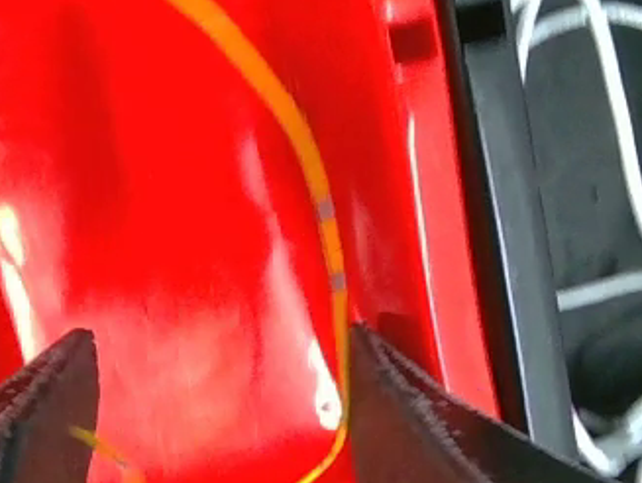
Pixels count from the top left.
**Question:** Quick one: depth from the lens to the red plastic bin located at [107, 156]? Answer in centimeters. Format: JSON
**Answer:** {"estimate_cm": 17.9}

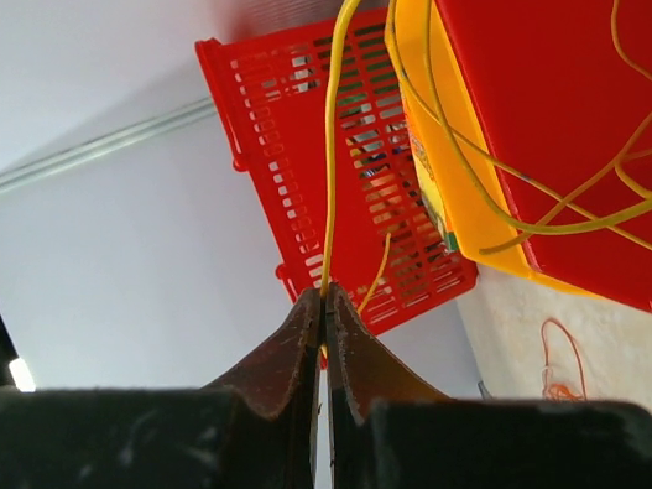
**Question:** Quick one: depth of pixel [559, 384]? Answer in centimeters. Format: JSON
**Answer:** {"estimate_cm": 45.5}

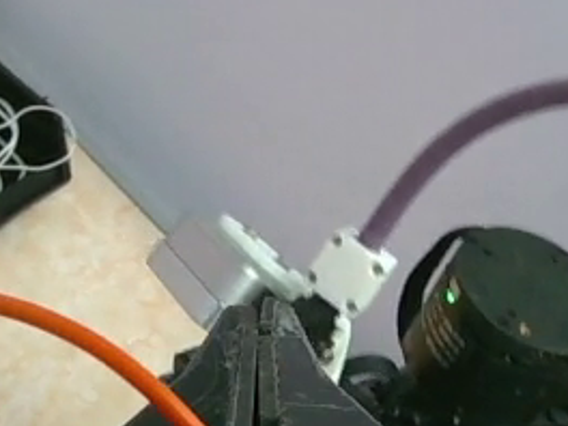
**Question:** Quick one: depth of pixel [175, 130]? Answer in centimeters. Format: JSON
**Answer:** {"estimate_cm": 90.8}

